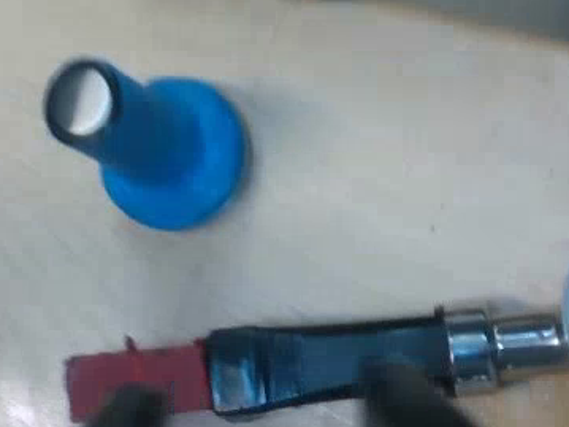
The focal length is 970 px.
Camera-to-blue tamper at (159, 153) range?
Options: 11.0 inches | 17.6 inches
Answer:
11.0 inches
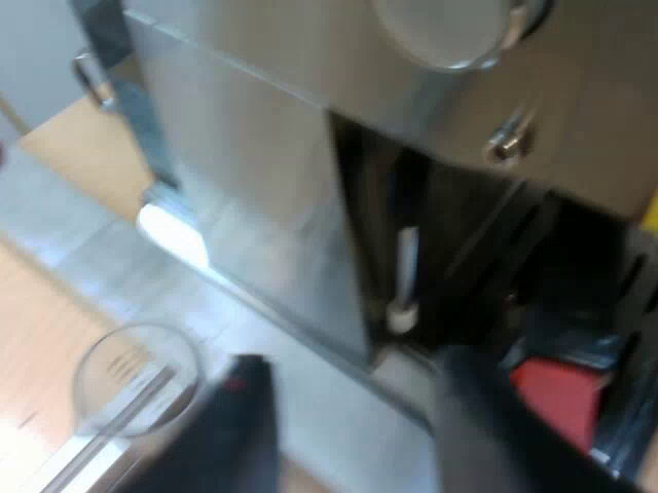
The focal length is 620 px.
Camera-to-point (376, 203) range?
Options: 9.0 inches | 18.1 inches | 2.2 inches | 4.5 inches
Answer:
9.0 inches
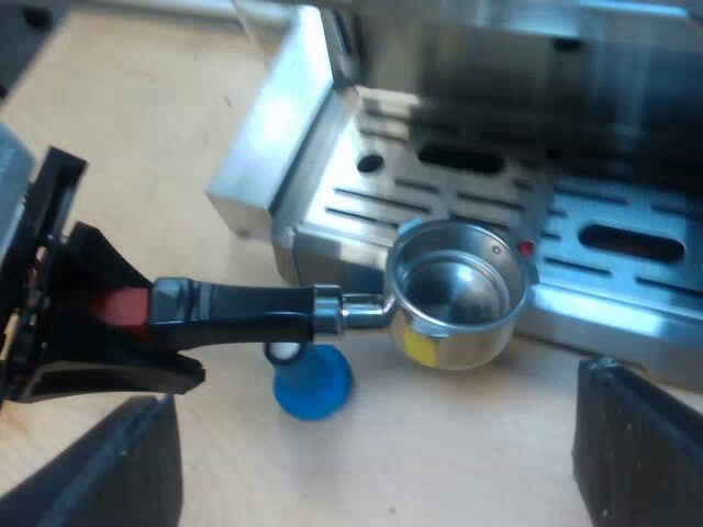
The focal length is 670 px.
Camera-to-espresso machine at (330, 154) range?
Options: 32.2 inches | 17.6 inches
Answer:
17.6 inches
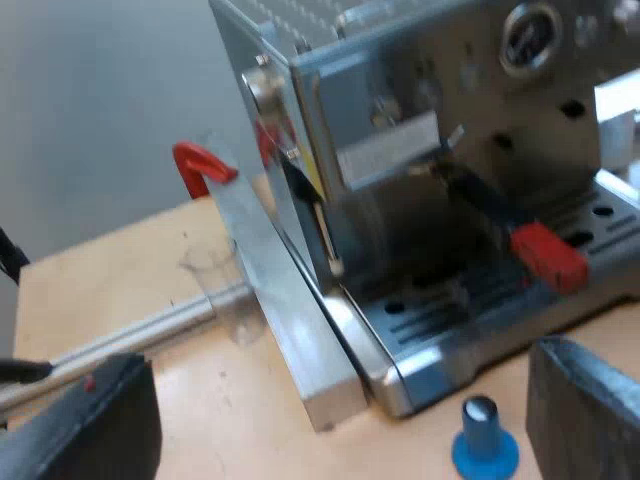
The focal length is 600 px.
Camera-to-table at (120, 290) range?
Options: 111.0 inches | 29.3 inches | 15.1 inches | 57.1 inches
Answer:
29.3 inches
